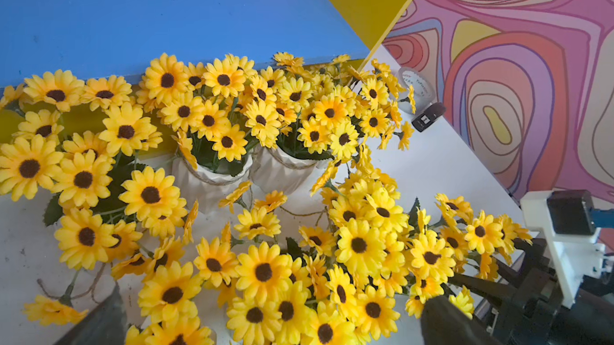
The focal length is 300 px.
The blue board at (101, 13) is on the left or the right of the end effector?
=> left
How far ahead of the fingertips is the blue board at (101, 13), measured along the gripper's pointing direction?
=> 259 millimetres
